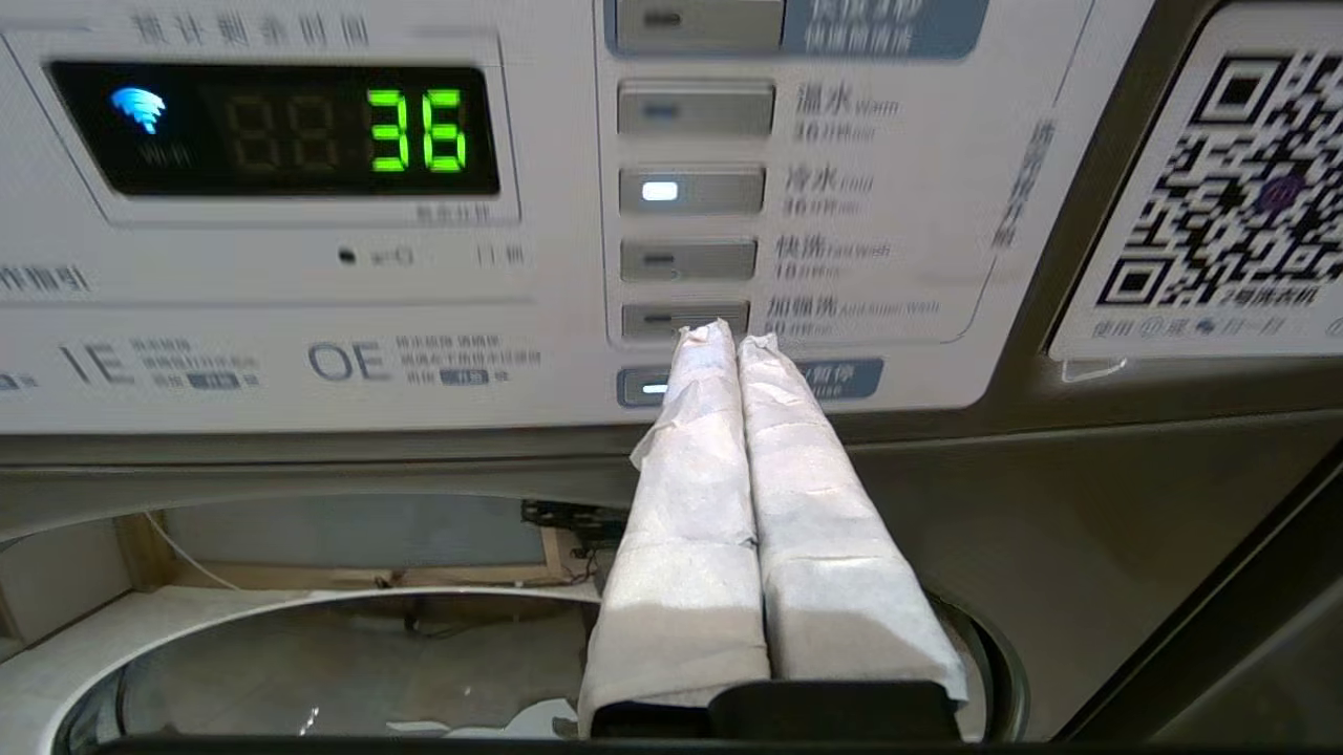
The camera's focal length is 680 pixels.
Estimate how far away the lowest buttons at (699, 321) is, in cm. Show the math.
Actual size: about 2.8 cm
Opposite edges: (622, 323), (747, 320)
Size in the image = sqrt((747 - 622)^2 + (323 - 320)^2) = 125 px
Depth = focal length * actual size / size in the image = 680 * 2.8 / 125 = 15.2 cm
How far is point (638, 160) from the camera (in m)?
0.12
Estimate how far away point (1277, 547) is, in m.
0.31
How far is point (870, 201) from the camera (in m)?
0.14
